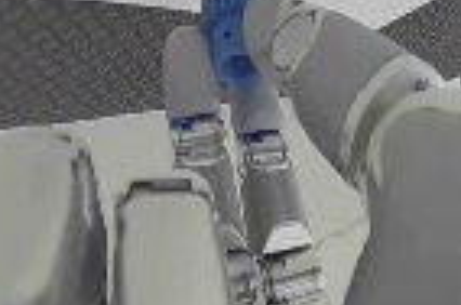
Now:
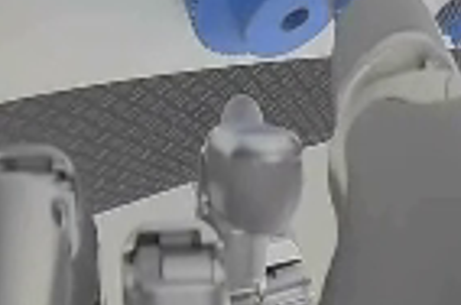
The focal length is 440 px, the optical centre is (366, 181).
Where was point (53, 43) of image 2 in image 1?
out of view
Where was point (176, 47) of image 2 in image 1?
out of view
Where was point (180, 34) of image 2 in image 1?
out of view
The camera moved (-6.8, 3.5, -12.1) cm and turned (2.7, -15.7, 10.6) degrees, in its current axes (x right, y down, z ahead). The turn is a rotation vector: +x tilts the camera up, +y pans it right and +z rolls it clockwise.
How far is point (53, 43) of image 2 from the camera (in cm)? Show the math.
Match in image 1: out of view, so can't triangulate
Estimated depth ≈ 11.1 cm
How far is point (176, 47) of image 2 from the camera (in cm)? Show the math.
Match in image 1: out of view, so can't triangulate
Estimated depth ≈ 15.4 cm
